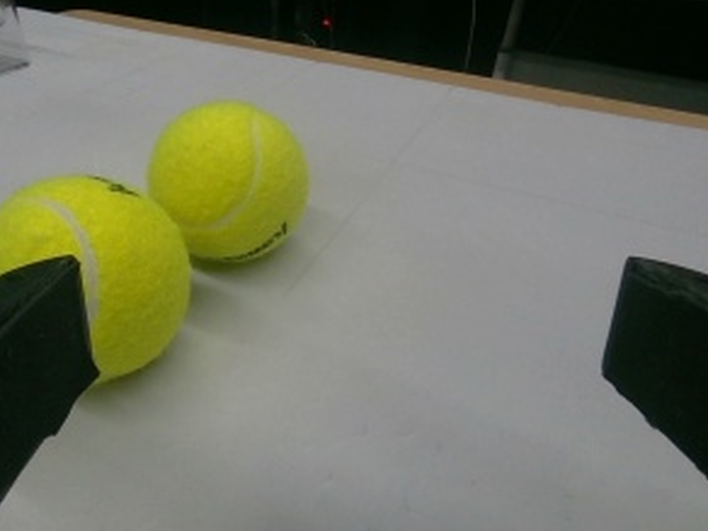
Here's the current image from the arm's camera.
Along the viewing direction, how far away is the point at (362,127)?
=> Approx. 34.9cm
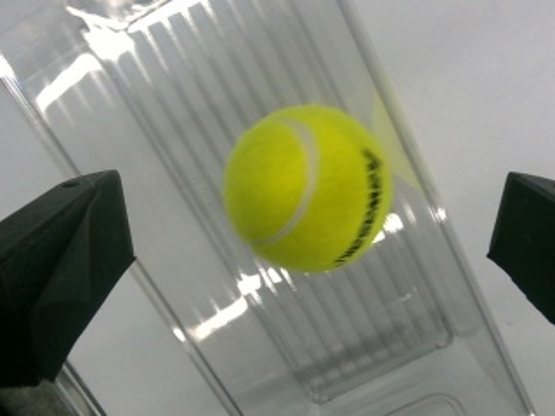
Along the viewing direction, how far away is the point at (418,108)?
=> Approx. 18.1cm
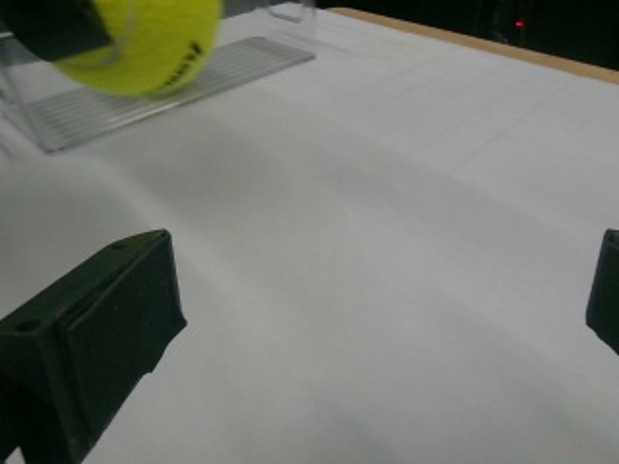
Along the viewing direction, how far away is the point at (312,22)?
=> Approx. 38.1cm
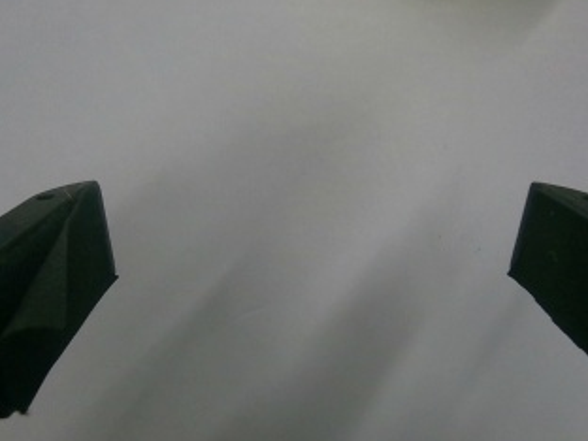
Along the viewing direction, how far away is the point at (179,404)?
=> Approx. 11.2cm
